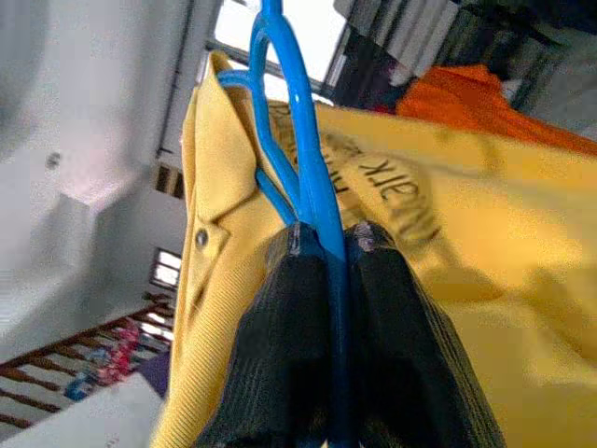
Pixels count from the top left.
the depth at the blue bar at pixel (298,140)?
~3.7 inches.
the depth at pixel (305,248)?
~3.1 inches.
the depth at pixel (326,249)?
~3.2 inches.
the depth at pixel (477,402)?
~2.3 inches.
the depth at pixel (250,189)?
~5.5 inches.
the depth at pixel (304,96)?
~3.6 inches.
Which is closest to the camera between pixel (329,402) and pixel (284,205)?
Pixel (329,402).
